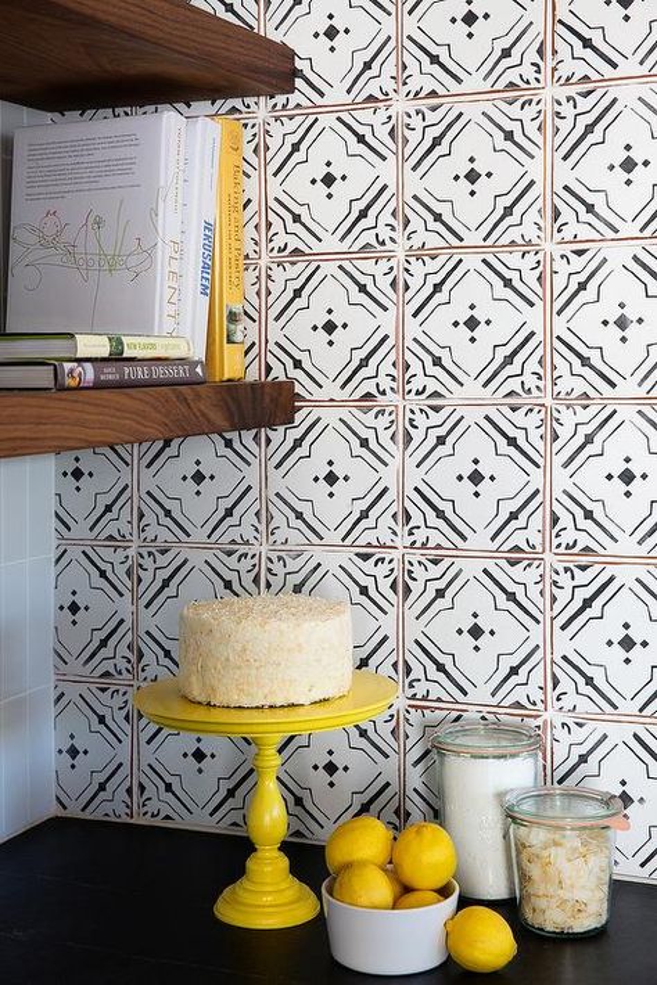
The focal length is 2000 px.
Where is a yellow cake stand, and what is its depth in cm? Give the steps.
Location: (268, 801)
Opposite edges: (262, 928), (268, 710)
Apparent size = √((268 − 262)² + (928 − 710)²) = 218 px
Physical size ≈ 22.6 cm
Depth = focal length × physical size ÷ apparent size = 2000 × 22.6 ÷ 218 = 207.3 cm
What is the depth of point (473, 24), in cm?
216.2
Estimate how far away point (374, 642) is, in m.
2.244
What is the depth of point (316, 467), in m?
2.264
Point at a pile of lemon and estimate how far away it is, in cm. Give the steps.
Location: (413, 884)
Opposite edges: (336, 829), (513, 955)
Apparent size = √((513 − 336)² + (955 − 829)²) = 217 px
Physical size ≈ 21.5 cm
Depth = focal length × physical size ÷ apparent size = 2000 × 21.5 ÷ 217 = 198.2 cm
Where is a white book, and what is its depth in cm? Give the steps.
Location: (197, 227)
Opposite edges: (197, 358), (203, 117)
Apparent size = √((203 − 197)² + (358 − 117)²) = 241 px
Physical size ≈ 26.2 cm
Depth = focal length × physical size ÷ apparent size = 2000 × 26.2 ÷ 241 = 217.4 cm
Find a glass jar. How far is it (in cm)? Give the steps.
Location: (483, 797)
Opposite edges: (478, 898), (485, 723)
Apparent size = √((485 − 478)² + (898 − 723)²) = 175 px
Physical size ≈ 18.3 cm
Depth = focal length × physical size ÷ apparent size = 2000 × 18.3 ÷ 175 = 209.1 cm
